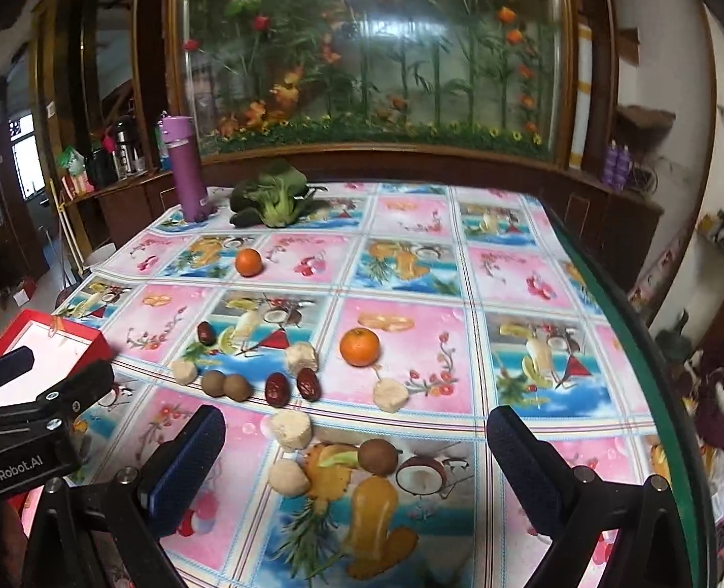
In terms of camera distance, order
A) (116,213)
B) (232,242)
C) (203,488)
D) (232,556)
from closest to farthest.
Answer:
(232,556)
(203,488)
(232,242)
(116,213)

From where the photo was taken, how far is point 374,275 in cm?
36.0

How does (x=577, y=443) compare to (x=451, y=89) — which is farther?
(x=451, y=89)

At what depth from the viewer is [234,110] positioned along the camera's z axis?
1184 millimetres

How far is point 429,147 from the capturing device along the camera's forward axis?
117.0cm

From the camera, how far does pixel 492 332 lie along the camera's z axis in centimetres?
28.2

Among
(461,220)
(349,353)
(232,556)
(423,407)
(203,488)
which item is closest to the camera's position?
(232,556)

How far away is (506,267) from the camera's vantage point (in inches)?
14.95

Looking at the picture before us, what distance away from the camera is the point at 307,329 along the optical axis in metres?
0.290

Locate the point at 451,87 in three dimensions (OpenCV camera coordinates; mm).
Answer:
(380, -889, 1082)

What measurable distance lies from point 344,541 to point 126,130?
6.819 ft

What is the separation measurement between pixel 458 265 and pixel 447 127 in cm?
107.6

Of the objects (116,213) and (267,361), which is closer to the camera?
(267,361)

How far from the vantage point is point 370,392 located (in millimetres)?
231

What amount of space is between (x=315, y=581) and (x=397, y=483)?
0.269 feet

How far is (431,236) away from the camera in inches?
17.74

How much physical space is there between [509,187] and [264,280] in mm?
1211

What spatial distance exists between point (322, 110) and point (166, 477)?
143.3 centimetres

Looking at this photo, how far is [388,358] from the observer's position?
10.24 inches

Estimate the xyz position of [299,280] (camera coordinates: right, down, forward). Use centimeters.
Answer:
(-7.2, -1.6, 35.6)

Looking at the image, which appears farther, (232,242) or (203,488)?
(232,242)

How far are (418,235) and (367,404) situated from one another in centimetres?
29.6

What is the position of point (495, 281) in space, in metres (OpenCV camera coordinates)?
(0.161, -0.017, 0.354)
